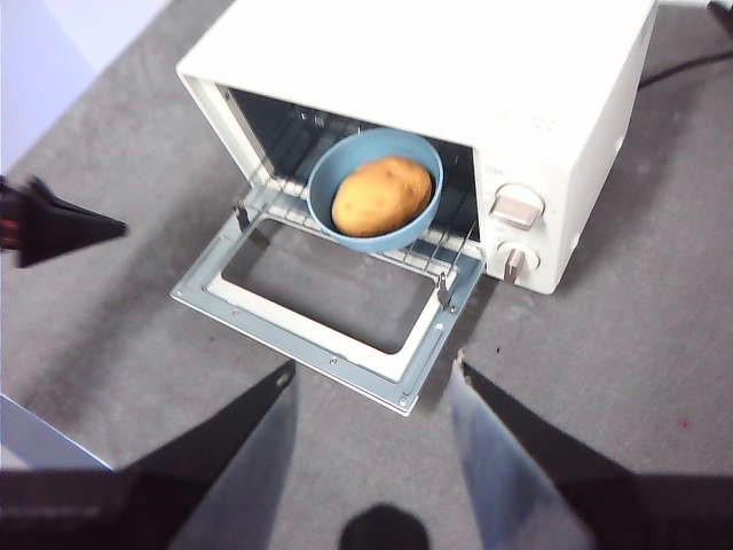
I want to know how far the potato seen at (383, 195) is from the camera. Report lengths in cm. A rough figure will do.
43
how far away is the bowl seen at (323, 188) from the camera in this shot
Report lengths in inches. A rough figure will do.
19
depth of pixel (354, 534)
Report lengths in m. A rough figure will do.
0.43
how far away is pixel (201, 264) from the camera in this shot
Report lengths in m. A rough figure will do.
0.57
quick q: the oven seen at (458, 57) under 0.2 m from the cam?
No
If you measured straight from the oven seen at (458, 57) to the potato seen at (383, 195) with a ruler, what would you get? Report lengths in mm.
120
